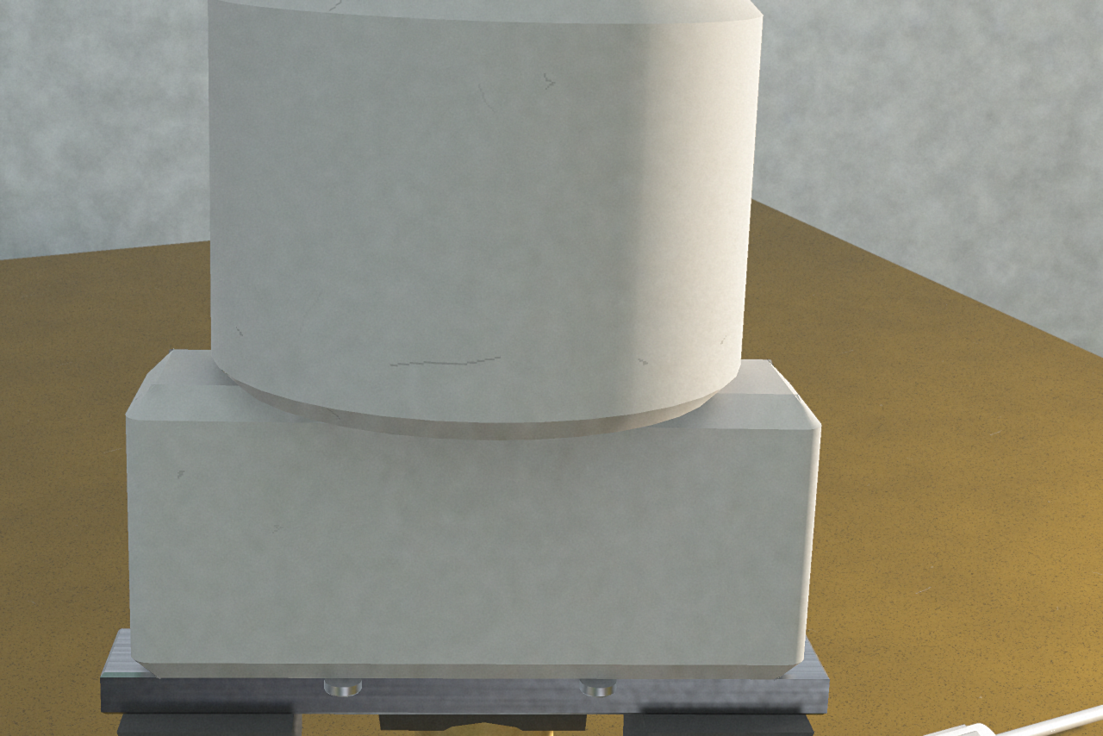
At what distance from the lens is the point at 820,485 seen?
3.602 feet

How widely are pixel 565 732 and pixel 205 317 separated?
0.667 metres

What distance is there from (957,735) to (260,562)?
603 mm

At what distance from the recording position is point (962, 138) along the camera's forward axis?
363.3cm

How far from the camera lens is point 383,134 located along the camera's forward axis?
0.202m

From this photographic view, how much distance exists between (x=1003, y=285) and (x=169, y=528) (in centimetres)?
363.3

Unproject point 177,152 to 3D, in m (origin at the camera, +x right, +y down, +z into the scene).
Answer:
(-0.755, -0.434, 3.689)

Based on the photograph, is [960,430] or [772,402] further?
[960,430]

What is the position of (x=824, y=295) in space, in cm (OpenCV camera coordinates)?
(22.0, -5.9, 147.5)

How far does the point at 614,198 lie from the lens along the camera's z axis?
20.6 cm

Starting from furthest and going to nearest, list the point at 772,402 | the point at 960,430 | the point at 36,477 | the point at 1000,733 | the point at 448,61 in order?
the point at 960,430
the point at 36,477
the point at 1000,733
the point at 772,402
the point at 448,61

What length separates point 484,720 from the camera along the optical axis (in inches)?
24.15

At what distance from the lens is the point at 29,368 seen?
128.0cm

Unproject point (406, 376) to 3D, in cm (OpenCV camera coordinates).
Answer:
(-1.7, 0.1, 20.8)

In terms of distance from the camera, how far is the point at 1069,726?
2.664ft

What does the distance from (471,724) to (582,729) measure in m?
0.038

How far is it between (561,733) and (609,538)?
60.1 cm

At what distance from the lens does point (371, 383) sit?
8.25 inches

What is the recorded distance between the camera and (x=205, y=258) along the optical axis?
1.555 metres

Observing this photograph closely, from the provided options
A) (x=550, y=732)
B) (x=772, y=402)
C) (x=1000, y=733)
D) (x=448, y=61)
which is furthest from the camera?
(x=1000, y=733)

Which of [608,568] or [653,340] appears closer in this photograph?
[653,340]

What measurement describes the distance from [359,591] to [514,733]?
0.395 m
